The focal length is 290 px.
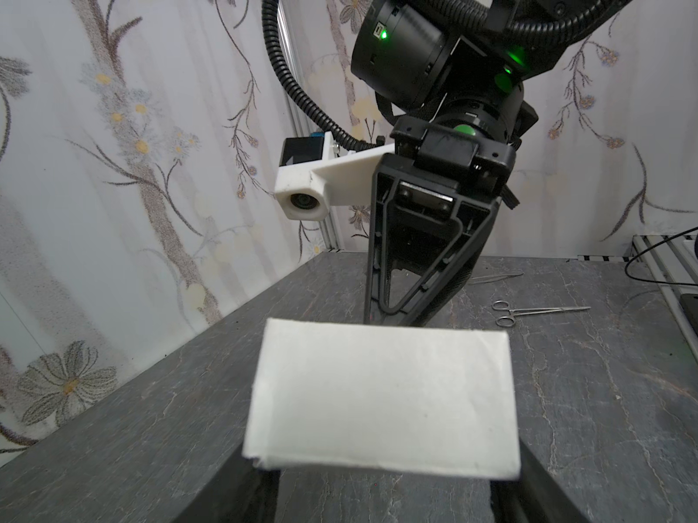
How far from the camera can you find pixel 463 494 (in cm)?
22.6

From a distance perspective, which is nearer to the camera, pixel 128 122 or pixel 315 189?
pixel 315 189

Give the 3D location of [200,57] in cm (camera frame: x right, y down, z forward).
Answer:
(-28.9, -37.7, 61.1)

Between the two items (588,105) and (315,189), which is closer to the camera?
(315,189)

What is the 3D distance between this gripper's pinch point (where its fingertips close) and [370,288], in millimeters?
56

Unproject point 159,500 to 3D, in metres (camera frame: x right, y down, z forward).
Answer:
(-0.176, 0.210, 0.300)

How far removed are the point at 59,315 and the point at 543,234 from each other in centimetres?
83.7

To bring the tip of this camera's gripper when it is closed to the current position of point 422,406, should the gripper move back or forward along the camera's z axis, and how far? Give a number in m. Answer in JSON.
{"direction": "back", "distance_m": 0.024}

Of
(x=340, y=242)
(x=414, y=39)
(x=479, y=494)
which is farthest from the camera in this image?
(x=340, y=242)

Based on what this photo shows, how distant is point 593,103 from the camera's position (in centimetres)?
47.7

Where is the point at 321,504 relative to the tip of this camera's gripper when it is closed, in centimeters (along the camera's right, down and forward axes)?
(-3.3, 14.2, 15.8)

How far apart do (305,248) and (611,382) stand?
70.5cm

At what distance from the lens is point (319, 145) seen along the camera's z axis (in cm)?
18.8

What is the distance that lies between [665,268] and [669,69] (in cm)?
31.1

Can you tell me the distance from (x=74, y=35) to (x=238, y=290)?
0.447 metres

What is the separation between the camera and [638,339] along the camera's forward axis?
0.300 m

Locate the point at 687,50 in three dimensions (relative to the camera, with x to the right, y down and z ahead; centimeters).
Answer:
(53.5, -31.5, 39.9)

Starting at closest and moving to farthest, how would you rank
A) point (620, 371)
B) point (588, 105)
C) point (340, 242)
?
point (620, 371) → point (588, 105) → point (340, 242)

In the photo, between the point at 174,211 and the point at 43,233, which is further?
the point at 174,211

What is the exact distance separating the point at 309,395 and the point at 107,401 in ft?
1.709

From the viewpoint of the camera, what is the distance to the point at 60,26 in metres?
0.457

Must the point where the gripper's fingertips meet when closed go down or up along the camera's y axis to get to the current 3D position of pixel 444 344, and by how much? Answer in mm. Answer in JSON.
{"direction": "up", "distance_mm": 29}

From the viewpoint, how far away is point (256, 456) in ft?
0.254

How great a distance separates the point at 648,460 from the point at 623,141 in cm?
51.4

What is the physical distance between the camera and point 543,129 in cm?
52.7

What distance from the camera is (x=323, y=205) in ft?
0.646

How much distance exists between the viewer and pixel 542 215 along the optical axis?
577 millimetres
